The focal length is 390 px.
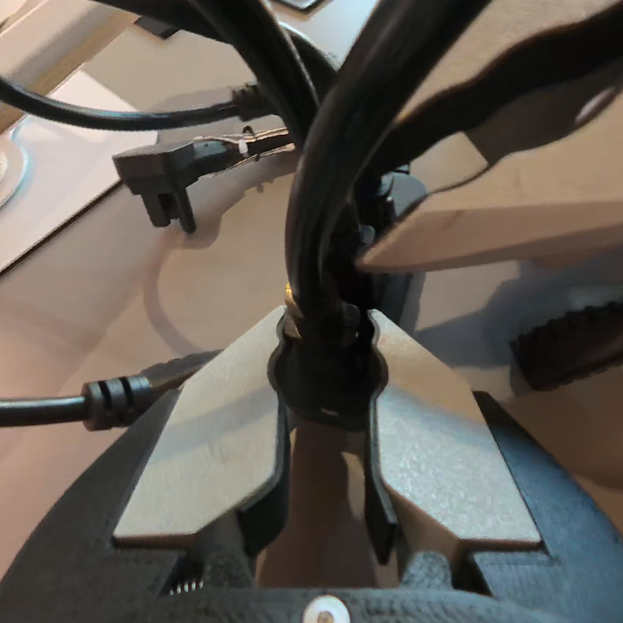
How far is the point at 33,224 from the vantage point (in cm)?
25.4

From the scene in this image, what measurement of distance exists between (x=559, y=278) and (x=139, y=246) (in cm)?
21.9

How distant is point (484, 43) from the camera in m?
0.10

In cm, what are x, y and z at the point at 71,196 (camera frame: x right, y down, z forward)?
(-14.7, -6.8, 26.0)

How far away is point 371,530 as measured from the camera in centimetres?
13.5

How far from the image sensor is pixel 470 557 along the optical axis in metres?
0.06

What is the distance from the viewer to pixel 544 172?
0.278 ft

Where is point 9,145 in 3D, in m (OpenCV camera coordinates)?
(-0.203, -0.109, 0.289)

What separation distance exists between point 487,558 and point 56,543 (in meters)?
0.07

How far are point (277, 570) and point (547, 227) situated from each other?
0.468 feet

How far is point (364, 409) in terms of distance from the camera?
13.5 centimetres

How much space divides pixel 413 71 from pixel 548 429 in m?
0.14

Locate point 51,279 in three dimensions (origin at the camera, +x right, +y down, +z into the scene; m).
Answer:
(-0.146, -0.015, 0.233)

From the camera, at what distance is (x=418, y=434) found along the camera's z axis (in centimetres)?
7.9

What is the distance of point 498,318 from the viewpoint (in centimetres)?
17.1

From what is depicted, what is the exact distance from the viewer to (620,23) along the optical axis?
92 mm
